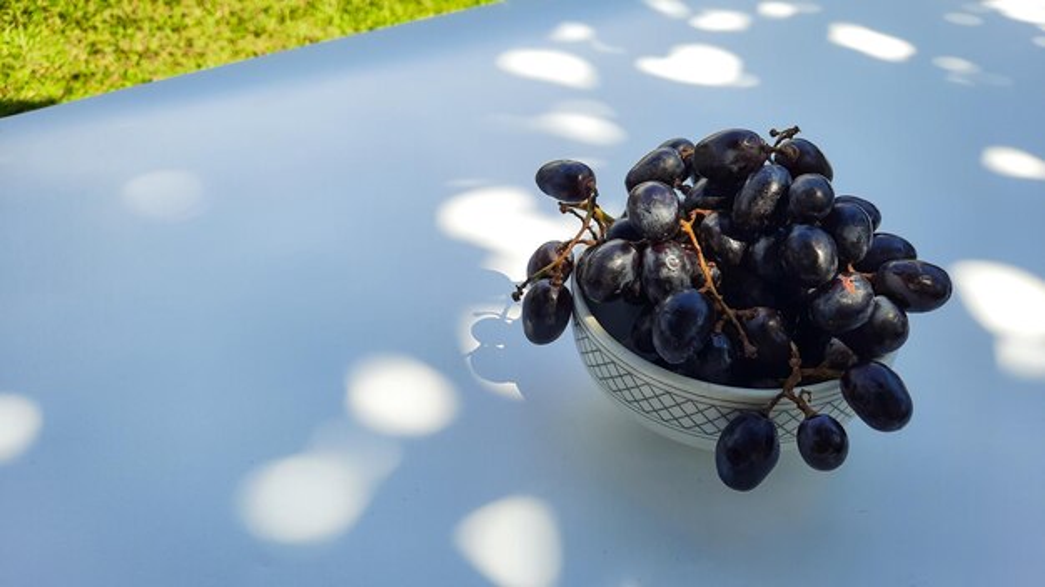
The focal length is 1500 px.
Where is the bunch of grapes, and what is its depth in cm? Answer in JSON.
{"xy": [743, 284], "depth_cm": 48.3}
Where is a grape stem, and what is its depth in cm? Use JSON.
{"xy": [711, 285], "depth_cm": 46.7}
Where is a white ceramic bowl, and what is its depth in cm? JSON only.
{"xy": [683, 392], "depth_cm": 47.0}
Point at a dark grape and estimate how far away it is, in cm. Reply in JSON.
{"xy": [913, 284], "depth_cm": 46.8}
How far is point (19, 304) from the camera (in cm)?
59.0
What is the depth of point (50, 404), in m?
0.540
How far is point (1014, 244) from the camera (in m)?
0.624
